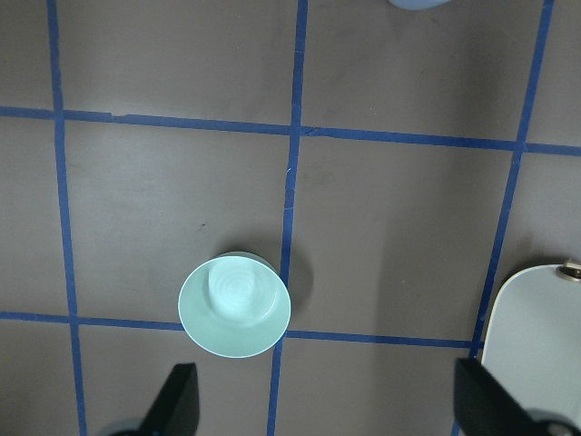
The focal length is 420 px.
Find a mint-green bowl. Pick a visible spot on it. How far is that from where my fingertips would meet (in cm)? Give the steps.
Where the fingertips would meet: pixel (323, 371), depth ≈ 16.0 cm
Mint-green bowl: pixel (234, 302), depth ≈ 48.7 cm
Forward = object depth - fingertip depth = 48.7 - 16.0 = 32.7 cm
Right of the fingertips ≈ -7.8 cm
Down from the fingertips ≈ 3.8 cm
Straight-line distance = √(forward² + right² + down²) = √(32.7² + (-7.8)² + 3.8²) = 33.8 cm
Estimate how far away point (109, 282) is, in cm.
48.1
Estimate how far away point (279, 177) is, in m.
0.45
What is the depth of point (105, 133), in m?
0.44
